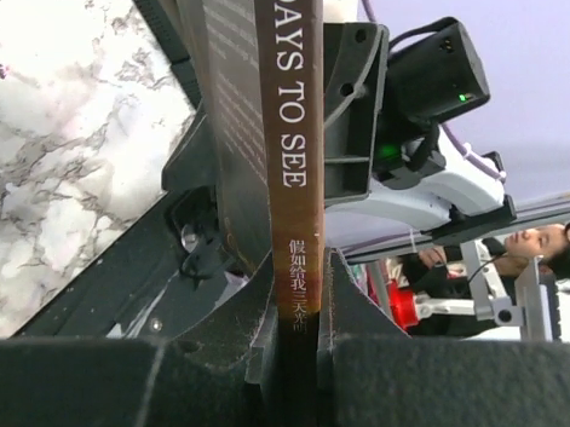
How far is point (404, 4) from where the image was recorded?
0.684m

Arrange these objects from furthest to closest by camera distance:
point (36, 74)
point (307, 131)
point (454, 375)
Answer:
point (36, 74) > point (307, 131) > point (454, 375)

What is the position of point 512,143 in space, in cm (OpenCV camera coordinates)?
(37.7, -11.6, 74.9)

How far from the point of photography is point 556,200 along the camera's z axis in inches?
29.91

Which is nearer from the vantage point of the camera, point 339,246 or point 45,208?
point 45,208

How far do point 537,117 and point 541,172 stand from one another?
9.8 centimetres

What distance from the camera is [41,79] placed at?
0.348 meters

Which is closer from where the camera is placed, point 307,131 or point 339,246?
point 307,131

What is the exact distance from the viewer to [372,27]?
0.845 feet

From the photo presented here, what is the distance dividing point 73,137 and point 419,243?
60.3 cm

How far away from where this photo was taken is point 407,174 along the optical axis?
0.403m

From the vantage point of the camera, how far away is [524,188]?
30.78 inches

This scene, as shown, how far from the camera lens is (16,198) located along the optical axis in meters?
0.309

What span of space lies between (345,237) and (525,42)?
437mm

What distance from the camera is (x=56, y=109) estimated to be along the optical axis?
0.354 metres

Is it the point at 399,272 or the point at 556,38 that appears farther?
the point at 399,272

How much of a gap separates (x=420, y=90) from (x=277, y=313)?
27.7cm

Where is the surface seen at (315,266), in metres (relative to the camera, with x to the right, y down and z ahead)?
(0.006, 0.010, 0.090)

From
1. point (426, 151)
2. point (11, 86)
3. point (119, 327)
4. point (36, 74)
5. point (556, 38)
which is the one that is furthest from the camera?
point (556, 38)

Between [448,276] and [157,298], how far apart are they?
1.258m

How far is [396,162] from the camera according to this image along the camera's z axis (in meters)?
0.392

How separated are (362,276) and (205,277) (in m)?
0.769

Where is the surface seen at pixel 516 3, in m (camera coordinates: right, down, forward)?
(0.336, -0.306, 0.646)
